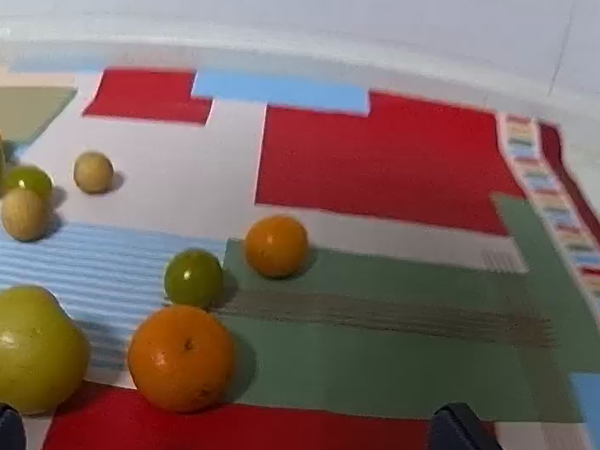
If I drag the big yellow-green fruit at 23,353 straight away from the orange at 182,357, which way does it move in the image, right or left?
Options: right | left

left

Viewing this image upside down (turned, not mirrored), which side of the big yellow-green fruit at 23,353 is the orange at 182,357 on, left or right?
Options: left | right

left

